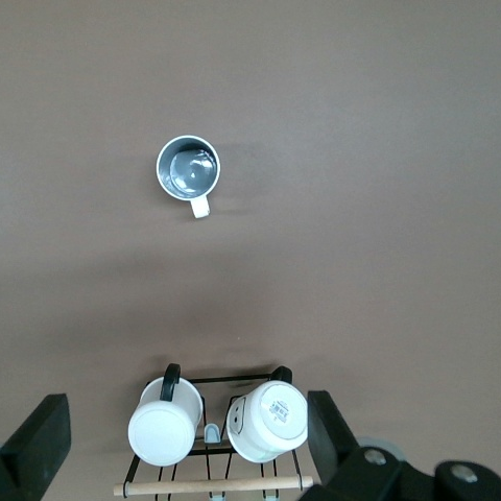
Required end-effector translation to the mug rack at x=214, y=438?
Right: 0.013 meters, down: 0.228 meters and forward: 0.344 meters
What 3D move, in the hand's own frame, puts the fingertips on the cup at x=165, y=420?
Left: 0.051 meters, down: 0.198 meters and forward: 0.338 meters
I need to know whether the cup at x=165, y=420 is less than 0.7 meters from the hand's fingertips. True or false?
True
